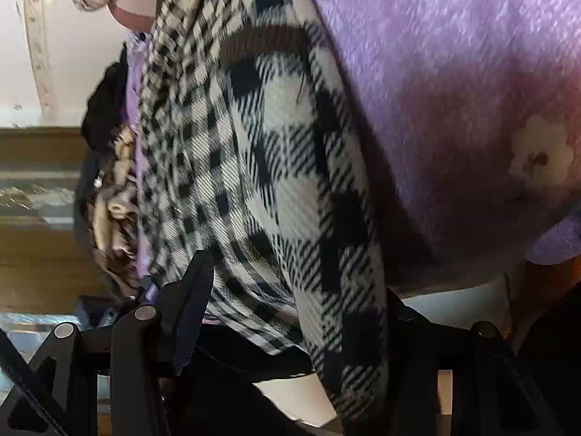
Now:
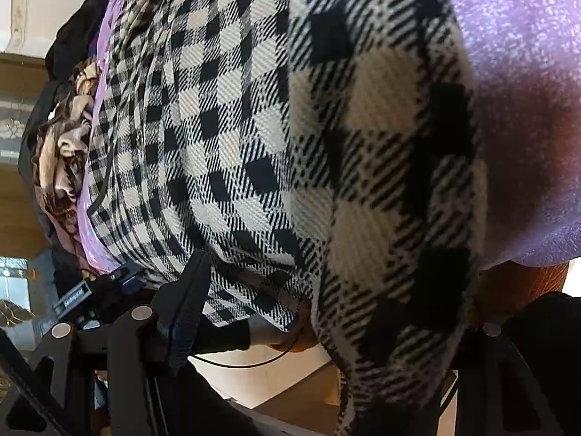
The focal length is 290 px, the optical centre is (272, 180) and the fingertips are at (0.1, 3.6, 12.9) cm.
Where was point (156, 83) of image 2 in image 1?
[181, 164]
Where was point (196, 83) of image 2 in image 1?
[207, 171]
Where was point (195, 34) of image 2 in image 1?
[200, 124]
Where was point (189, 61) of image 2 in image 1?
[199, 151]
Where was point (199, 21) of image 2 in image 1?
[201, 112]
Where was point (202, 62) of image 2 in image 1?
[209, 151]
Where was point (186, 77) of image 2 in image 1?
[199, 166]
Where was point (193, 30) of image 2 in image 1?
[198, 121]
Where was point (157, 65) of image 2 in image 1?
[178, 148]
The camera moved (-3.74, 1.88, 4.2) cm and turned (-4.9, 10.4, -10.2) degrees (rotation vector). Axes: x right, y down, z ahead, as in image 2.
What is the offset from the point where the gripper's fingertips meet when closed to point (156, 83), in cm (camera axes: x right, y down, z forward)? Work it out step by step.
In image 1: (181, 164)
Lens distortion: too large to triangulate
Depth by eye ≈ 18.6 cm
Right of the camera ≈ -8.3 cm
Down from the camera ≈ -6.9 cm
Offset = (right, down, depth) - fingertips = (-8.3, -6.9, 18.6) - (0.1, 3.6, 12.9) = (-8.4, -10.5, 5.7) cm
Would closing now pinch that exact spot? no
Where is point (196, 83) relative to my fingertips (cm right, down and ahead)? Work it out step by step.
In image 1: (207, 171)
Lens distortion: too large to triangulate
Depth by eye ≈ 14.3 cm
Right of the camera ≈ -4.0 cm
Down from the camera ≈ -5.1 cm
Offset = (right, down, depth) - fingertips = (-4.0, -5.1, 14.3) - (0.1, 3.6, 12.9) = (-4.1, -8.7, 1.4) cm
Would closing now pinch that exact spot? no
